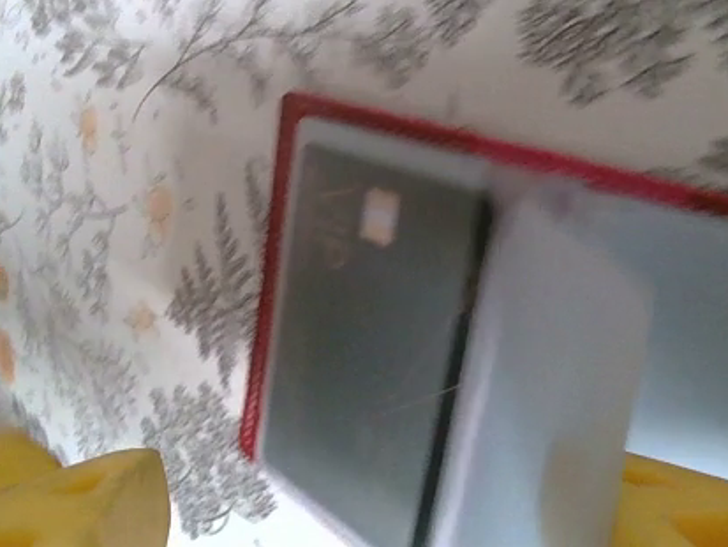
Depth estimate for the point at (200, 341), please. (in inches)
8.8 in

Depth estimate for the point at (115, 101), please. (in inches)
9.5 in

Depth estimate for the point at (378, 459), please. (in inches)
6.2 in

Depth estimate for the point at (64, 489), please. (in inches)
3.2 in

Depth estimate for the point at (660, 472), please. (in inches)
3.3 in

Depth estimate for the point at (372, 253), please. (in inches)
5.9 in

